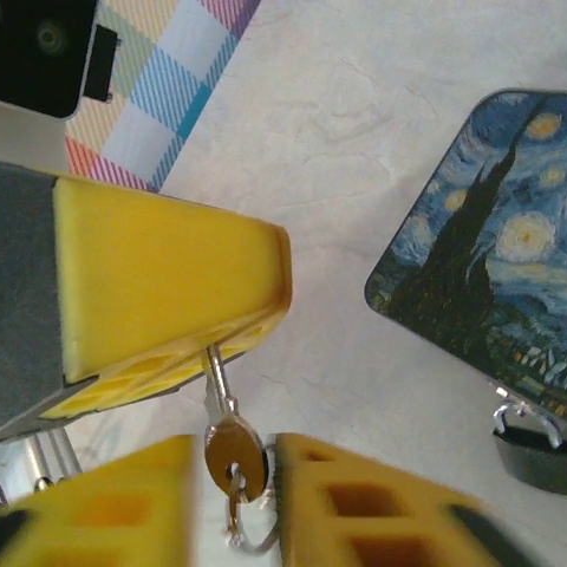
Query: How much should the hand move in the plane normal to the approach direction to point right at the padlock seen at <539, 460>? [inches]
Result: To line the gripper up with the padlock seen at <539, 460> in its own frame, it should move 5.4 inches right and 3.5 inches down.
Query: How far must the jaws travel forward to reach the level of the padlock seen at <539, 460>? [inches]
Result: The axial distance from the jaws to the padlock seen at <539, 460> is 3.3 inches.
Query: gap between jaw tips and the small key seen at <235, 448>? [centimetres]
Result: The distance separating the small key seen at <235, 448> from the fingertips is 0.9 centimetres.
